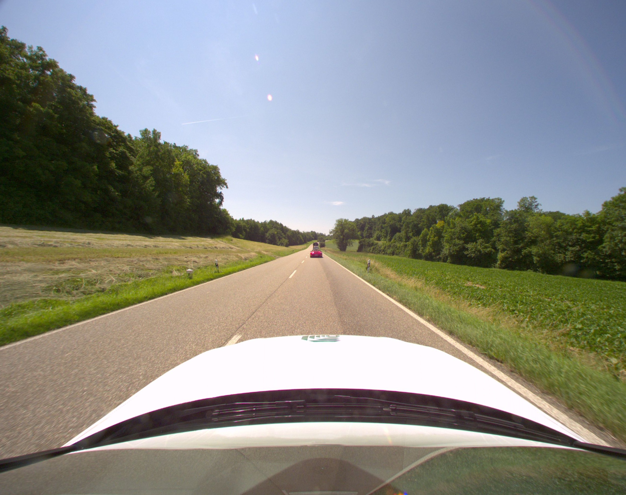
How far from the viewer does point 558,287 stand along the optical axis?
2822 cm

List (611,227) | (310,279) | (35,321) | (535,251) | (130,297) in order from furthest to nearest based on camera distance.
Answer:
(535,251) → (611,227) → (310,279) → (130,297) → (35,321)

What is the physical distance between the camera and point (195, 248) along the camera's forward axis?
2567 cm

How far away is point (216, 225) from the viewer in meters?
71.2

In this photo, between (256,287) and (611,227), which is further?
(611,227)

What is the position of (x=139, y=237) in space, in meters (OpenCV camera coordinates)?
(-21.32, -0.97, 28.02)

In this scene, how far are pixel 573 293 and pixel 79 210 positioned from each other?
54281 millimetres

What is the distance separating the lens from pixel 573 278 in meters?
43.2

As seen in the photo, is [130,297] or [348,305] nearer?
[348,305]

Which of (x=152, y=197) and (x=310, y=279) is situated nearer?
(x=310, y=279)

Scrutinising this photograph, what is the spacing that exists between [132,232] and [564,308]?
46356mm

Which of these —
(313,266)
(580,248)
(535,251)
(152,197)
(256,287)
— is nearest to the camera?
(256,287)

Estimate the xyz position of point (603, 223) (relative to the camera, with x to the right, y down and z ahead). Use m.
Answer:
(55.69, -4.40, 45.52)

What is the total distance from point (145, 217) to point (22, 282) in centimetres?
3507

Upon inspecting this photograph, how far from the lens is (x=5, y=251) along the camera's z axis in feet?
30.0

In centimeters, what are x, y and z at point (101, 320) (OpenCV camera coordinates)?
(-479, 164, 520)

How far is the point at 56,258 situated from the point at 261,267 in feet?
36.6

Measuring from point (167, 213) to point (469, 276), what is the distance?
2081 inches

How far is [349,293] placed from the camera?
7787 millimetres

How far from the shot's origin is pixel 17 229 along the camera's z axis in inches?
680

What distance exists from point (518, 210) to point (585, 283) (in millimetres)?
30979

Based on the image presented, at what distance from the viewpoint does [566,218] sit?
51521 millimetres

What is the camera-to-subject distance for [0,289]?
6473mm
